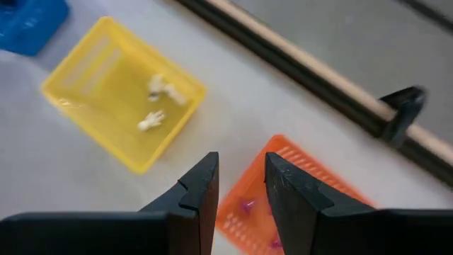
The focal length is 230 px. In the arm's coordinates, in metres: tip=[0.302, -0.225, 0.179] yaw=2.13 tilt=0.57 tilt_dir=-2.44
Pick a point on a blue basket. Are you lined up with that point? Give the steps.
Blue basket: at (32, 18)
Where the gripper would land: (246, 170)
Gap right in the picture ≈ -0.262 m
Gap up in the picture ≈ 0.182 m
Picture right, in the arm's axes = (cos(yaw), sin(yaw)) = (cos(2.13), sin(2.13)) = (-0.531, 0.848)
Picture up, in the arm's axes = (-sin(yaw), cos(yaw)) = (-0.848, -0.531)
Move = gap right × picture right + gap up × picture up = -0.262 × (-0.531, 0.848) + 0.182 × (-0.848, -0.531) = (-0.015, -0.319) m
Goal = tip + move = (0.302, -0.225) + (-0.015, -0.319) = (0.287, -0.544) m
Length of the move = √((-0.015)² + (-0.319)²) = 0.319 m
Lined up (within 0.02 m)? 0.319 ≥ 0.02, so no
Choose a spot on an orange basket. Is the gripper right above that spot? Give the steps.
Orange basket: at (244, 222)
Where the gripper would land: (246, 170)
Gap right in the picture ≈ -0.003 m
Gap up in the picture ≈ -0.059 m
Picture right, in the arm's axes = (cos(yaw), sin(yaw)) = (cos(2.13), sin(2.13)) = (-0.531, 0.848)
Picture up, in the arm's axes = (-sin(yaw), cos(yaw)) = (-0.848, -0.531)
Move = gap right × picture right + gap up × picture up = -0.003 × (-0.531, 0.848) + (-0.059) × (-0.848, -0.531) = (0.052, 0.029) m
Goal = tip + move = (0.302, -0.225) + (0.052, 0.029) = (0.354, -0.196) m
Length of the move = √(0.052² + 0.029²) = 0.060 m
Lined up (within 0.02 m)? 0.060 ≥ 0.02, so no
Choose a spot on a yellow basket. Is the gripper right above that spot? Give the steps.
Yellow basket: at (95, 87)
Where the gripper would land: (246, 170)
Gap right in the picture ≈ -0.194 m
Gap up in the picture ≈ 0.103 m
Picture right, in the arm's axes = (cos(yaw), sin(yaw)) = (cos(2.13), sin(2.13)) = (-0.531, 0.848)
Picture up, in the arm's axes = (-sin(yaw), cos(yaw)) = (-0.848, -0.531)
Move = gap right × picture right + gap up × picture up = -0.194 × (-0.531, 0.848) + 0.103 × (-0.848, -0.531) = (0.016, -0.219) m
Goal = tip + move = (0.302, -0.225) + (0.016, -0.219) = (0.318, -0.444) m
Length of the move = √(0.016² + (-0.219)²) = 0.220 m
Lined up (within 0.02 m)? 0.220 ≥ 0.02, so no
